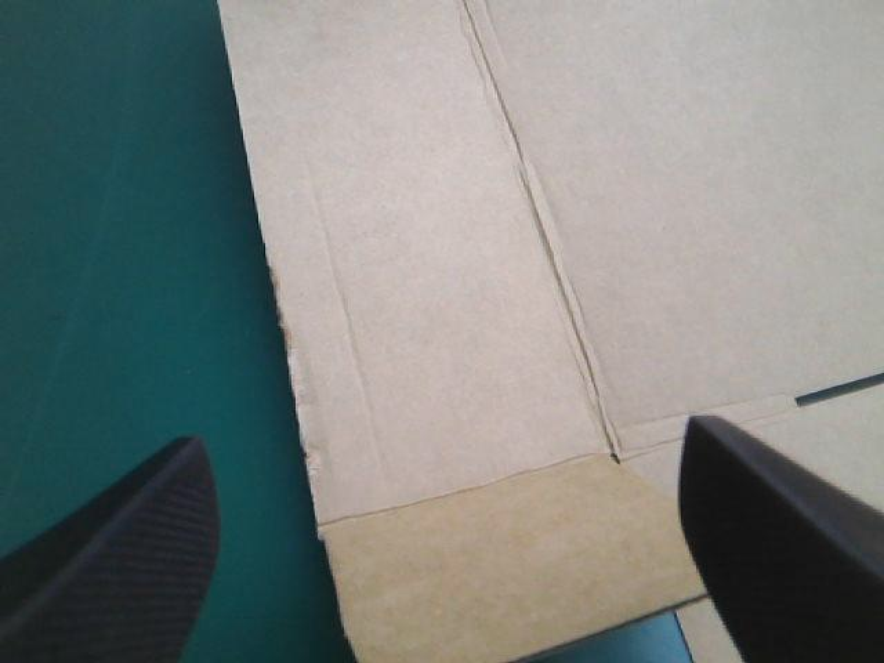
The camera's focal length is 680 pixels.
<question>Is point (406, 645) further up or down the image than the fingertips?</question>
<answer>down</answer>
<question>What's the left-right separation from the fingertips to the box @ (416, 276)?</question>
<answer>0.8 centimeters to the left</answer>
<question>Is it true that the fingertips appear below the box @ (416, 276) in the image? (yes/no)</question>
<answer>yes</answer>
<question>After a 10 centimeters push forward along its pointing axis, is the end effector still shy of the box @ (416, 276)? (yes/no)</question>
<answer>yes</answer>
